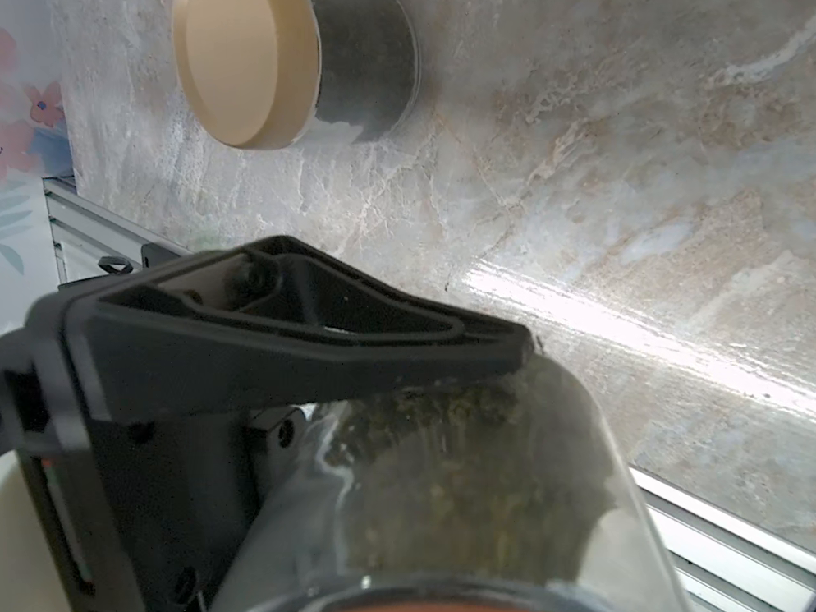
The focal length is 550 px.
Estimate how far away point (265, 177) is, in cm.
43.8
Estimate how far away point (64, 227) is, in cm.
65.7
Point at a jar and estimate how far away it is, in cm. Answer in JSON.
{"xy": [298, 63], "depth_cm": 25.4}
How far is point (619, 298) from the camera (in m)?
0.307
